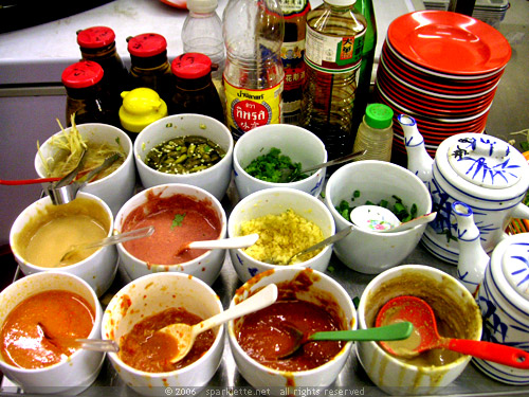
Prompt: Tell me the actual length of the bowl of chopped green chili near (x=185, y=152).
a) 121 mm
b) 214 mm
c) 379 mm
d) 68 mm
Response: a)

Prompt: Is the bowl of pale yellow sauce near (x=61, y=235)'s width under 200 mm?
a) Yes
b) No
Response: a)

Prompt: Which has the larger depth value, the bowl of brown sauce near (x=299, y=312) or the red plate near (x=449, y=42)?
a) the red plate
b) the bowl of brown sauce
Response: a)

Prompt: Width across the bowl of brown sauce near (x=299, y=312), please.
a) 130 mm
b) 65 mm
Response: a)

Prompt: From end to end, how long is the red plate near (x=449, y=42)?
a) 72 mm
b) 154 mm
Response: b)

